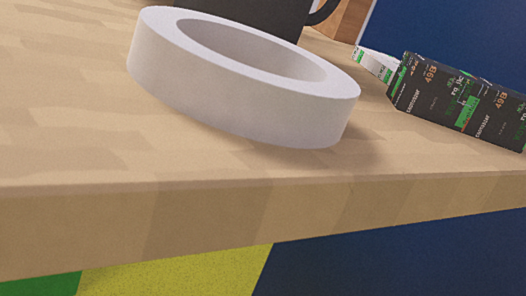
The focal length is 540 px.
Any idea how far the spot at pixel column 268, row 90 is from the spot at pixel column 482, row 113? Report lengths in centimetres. ~21 centimetres
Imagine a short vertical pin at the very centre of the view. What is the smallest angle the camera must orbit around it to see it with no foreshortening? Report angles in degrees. ~21 deg
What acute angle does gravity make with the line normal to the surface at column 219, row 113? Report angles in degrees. ~90 deg
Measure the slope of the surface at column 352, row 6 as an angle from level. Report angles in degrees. ~89 deg
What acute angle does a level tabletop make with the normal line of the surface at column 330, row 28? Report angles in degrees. ~0 deg
